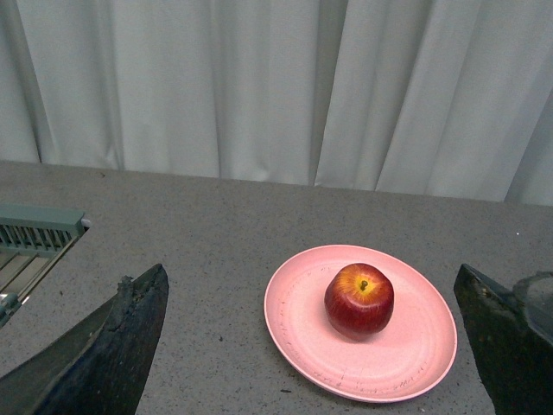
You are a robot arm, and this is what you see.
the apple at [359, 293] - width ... 0.077 m
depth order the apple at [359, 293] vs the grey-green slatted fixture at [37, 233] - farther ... The grey-green slatted fixture
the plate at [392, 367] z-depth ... 0.382 m
